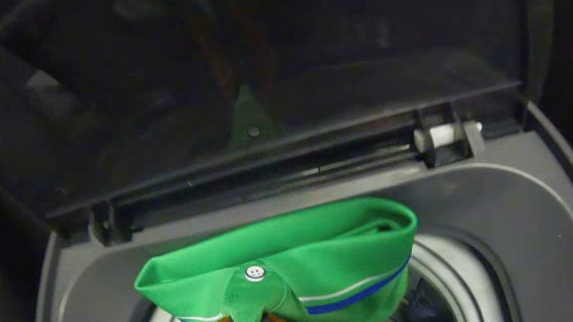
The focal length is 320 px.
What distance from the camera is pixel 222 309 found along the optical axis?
0.419ft

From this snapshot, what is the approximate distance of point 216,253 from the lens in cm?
15.7

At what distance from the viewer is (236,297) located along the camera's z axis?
127 millimetres

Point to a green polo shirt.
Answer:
(298, 269)

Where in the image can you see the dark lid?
[220,22]

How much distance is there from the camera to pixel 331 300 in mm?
135

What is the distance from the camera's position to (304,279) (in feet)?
0.452
